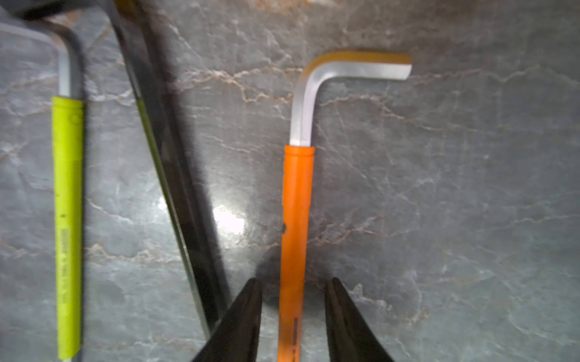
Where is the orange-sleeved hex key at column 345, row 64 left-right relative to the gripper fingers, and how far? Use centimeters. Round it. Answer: right 2 centimeters
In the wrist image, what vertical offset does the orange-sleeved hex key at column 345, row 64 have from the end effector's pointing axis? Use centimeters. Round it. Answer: up 9 centimeters
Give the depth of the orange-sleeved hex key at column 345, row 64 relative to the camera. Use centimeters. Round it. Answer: 7 centimeters
